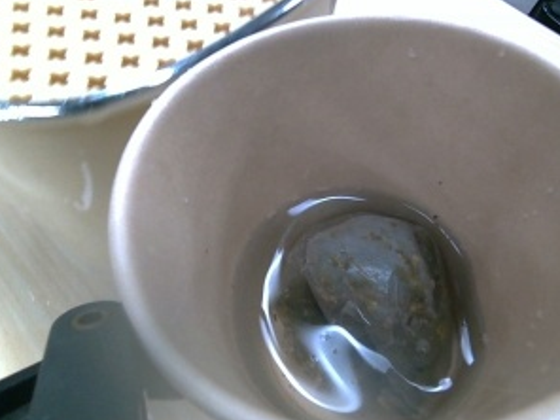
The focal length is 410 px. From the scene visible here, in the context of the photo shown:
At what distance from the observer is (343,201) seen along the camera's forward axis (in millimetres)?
144

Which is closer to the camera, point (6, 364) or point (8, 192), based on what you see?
point (6, 364)

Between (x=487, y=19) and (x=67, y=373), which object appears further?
(x=487, y=19)

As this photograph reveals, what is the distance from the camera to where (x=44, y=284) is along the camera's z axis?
20.1cm

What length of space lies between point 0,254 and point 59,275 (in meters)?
0.032

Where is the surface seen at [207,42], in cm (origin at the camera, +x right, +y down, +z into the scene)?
(-2.4, -5.5, 13.8)

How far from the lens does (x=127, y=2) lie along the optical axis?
0.148 metres

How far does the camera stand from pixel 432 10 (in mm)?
322

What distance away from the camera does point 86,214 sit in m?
0.218

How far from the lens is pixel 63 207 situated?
0.221 m

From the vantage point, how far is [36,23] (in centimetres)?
14.1

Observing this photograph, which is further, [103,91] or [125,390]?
[103,91]

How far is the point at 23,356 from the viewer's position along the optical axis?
0.184 metres

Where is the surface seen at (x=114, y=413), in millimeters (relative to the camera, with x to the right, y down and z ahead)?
(-21, 27, 55)

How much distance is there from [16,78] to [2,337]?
12.0 centimetres

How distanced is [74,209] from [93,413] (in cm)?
18.5

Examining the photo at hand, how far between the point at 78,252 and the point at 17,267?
0.089 ft

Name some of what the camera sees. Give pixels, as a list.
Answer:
- wet tea bag (367,290)
